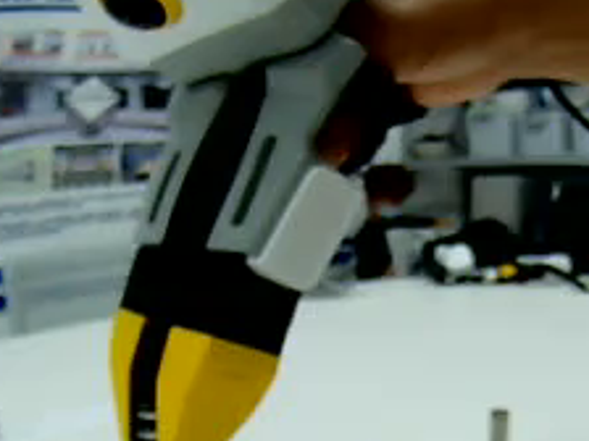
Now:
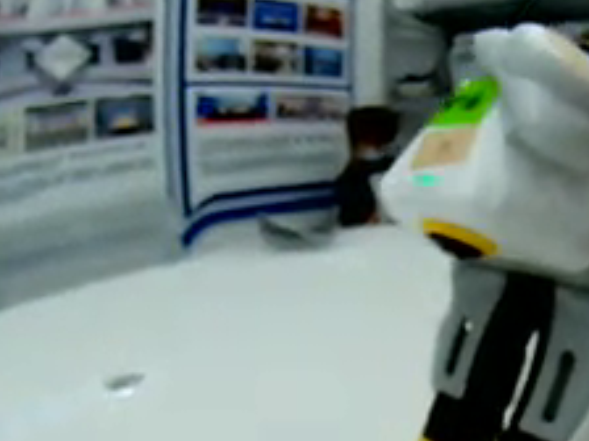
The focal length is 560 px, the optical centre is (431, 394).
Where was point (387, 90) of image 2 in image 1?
[405, 149]
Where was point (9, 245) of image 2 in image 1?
[33, 278]
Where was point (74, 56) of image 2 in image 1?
[103, 99]
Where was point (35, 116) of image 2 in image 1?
[63, 155]
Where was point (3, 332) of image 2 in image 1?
[28, 354]
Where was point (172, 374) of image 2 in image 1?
hidden
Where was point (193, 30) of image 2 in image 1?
hidden
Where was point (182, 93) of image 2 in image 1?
hidden
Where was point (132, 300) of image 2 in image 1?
hidden
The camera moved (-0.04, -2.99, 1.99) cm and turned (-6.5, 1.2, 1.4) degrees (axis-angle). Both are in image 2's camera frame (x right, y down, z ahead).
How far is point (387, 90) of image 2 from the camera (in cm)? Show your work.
Match in image 1: (405, 149)
Lens distortion: too large to triangulate
Depth ≈ 267.8 cm
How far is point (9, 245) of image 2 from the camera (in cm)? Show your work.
Match in image 1: (33, 278)
Lens distortion: too large to triangulate
Depth ≈ 77.0 cm
